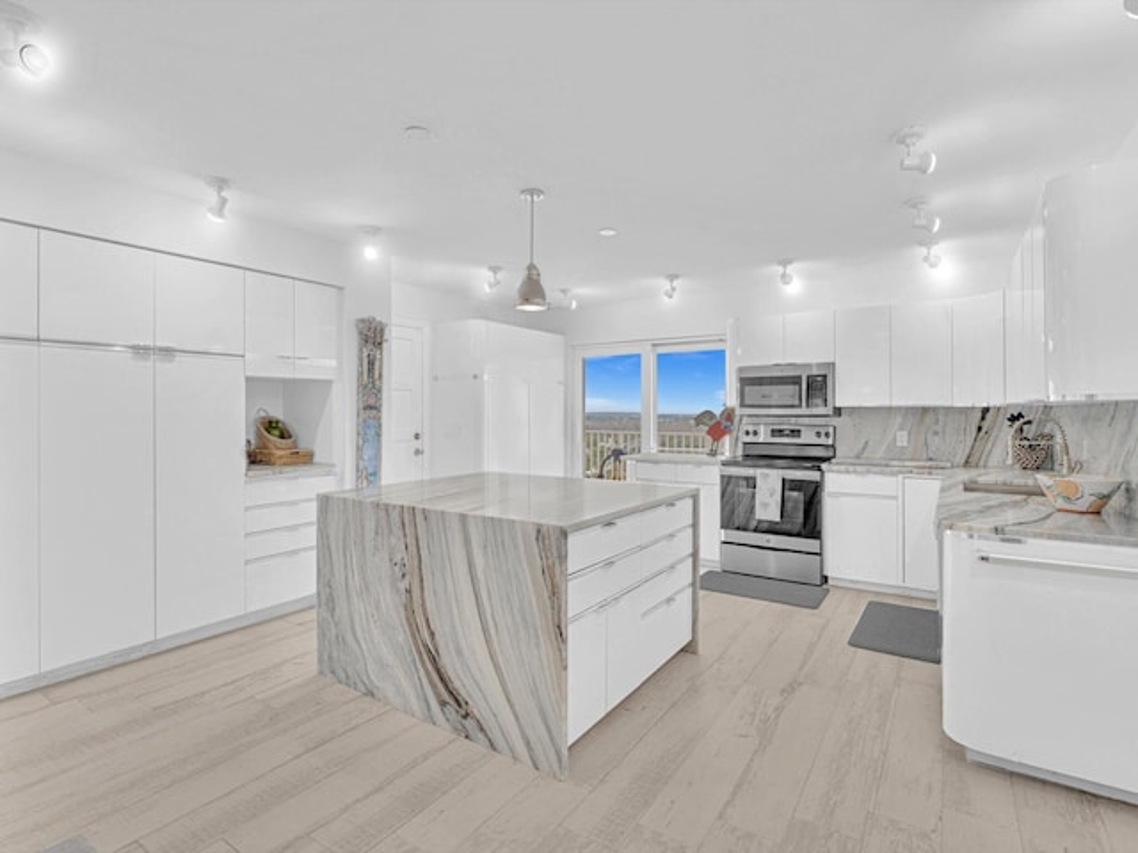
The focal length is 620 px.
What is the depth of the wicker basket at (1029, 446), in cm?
375.6
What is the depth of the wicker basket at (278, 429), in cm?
422.3
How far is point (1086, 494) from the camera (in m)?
2.457
